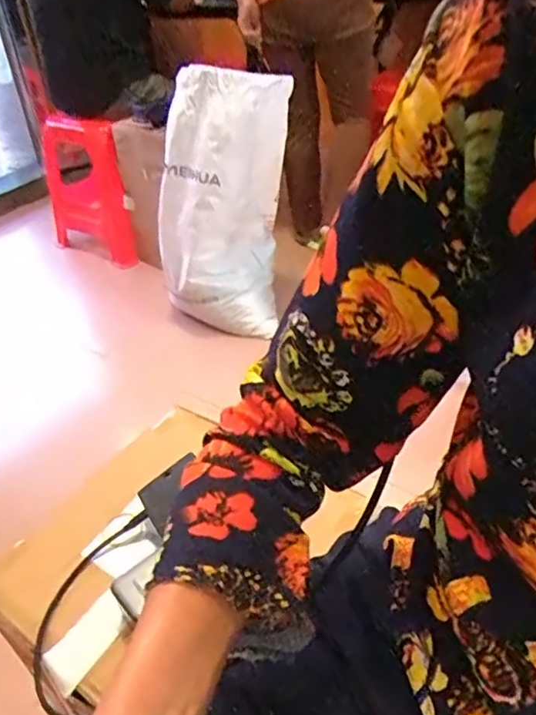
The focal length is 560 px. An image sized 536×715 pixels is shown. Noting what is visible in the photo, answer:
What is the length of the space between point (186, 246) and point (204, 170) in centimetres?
19.1

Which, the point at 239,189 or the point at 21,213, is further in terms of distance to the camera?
the point at 21,213

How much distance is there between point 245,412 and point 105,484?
0.432 meters

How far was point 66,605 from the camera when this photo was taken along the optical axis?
1.795 feet

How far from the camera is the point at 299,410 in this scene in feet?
1.066

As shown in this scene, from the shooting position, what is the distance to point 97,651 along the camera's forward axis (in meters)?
0.517

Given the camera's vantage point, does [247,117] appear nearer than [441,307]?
No

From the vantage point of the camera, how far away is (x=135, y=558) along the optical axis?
603 mm

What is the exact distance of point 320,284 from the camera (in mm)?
309

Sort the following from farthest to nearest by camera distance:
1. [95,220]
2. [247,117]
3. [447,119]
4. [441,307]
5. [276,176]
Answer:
[95,220], [276,176], [247,117], [441,307], [447,119]

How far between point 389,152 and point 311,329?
0.097 metres

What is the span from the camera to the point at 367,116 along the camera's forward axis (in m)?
2.205

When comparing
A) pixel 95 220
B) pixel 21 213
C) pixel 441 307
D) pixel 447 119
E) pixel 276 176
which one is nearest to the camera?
pixel 447 119

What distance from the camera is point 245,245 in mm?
1558

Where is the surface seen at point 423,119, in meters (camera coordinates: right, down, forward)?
(0.063, -0.097, 0.237)

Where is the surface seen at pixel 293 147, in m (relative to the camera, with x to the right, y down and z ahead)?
(0.084, -0.689, 1.887)

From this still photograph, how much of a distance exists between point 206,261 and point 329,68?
0.901m

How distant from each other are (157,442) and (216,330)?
3.373 ft

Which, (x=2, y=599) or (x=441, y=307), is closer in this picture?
(x=441, y=307)

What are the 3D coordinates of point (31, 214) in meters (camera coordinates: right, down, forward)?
(-1.043, -0.627, 2.482)

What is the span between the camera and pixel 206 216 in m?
1.448

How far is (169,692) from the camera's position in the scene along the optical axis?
0.751 feet

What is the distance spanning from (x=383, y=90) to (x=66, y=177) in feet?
4.902
